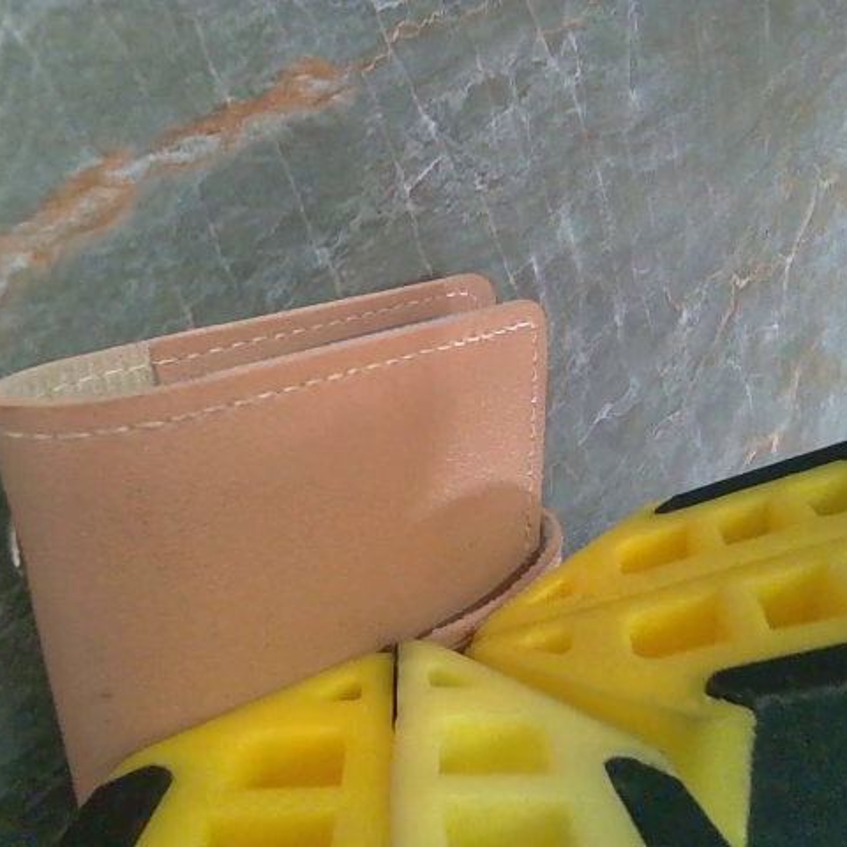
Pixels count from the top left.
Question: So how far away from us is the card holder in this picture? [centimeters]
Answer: 7.2

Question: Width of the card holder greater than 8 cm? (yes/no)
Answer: No

